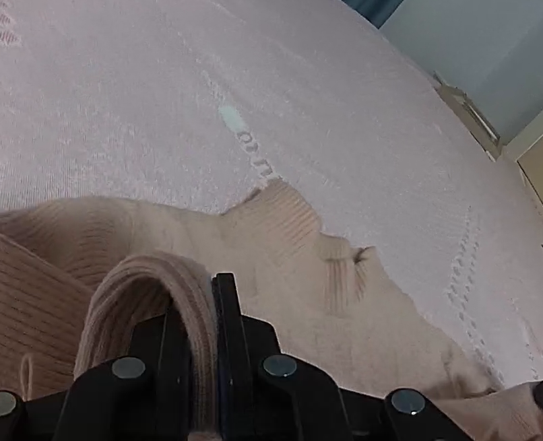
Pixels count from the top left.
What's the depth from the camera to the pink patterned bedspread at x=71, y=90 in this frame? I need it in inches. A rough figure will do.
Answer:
From the lens, the pink patterned bedspread at x=71, y=90 is about 10 in away.
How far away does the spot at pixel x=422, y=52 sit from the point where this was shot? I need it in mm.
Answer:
The distance from the camera to the spot at pixel x=422, y=52 is 1991 mm.
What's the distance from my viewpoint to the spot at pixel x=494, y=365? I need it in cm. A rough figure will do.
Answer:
From where the picture was taken, the spot at pixel x=494, y=365 is about 44 cm away.
